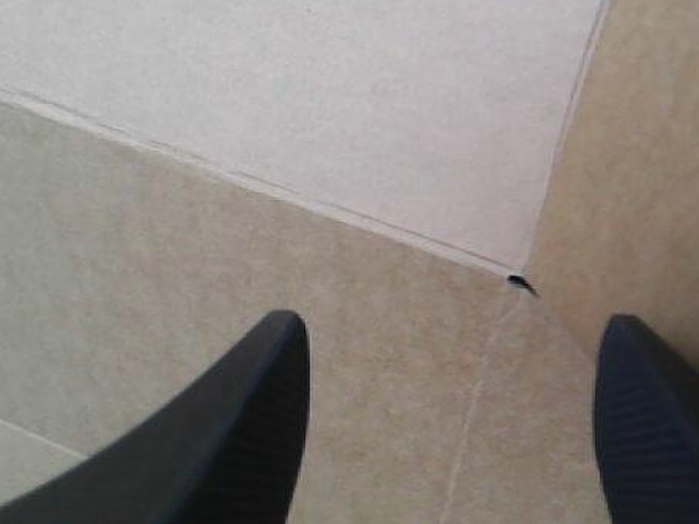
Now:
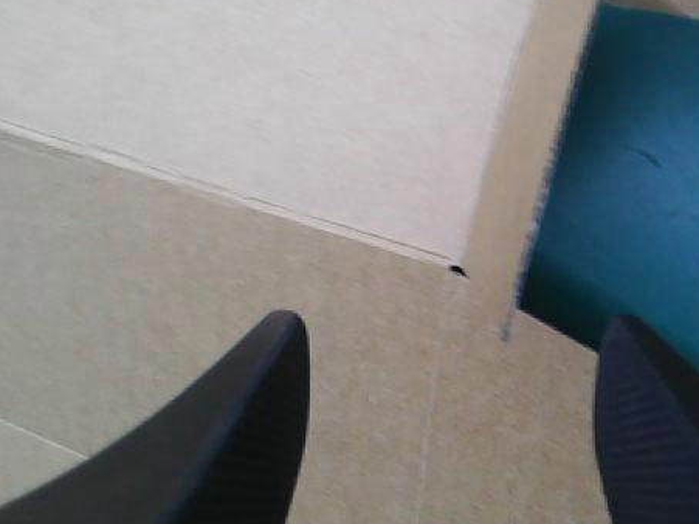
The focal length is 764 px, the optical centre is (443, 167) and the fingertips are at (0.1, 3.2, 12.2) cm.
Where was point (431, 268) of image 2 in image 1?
[483, 277]
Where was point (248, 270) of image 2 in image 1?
[239, 258]
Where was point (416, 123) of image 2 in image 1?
[463, 88]
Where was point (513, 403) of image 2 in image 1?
[573, 430]
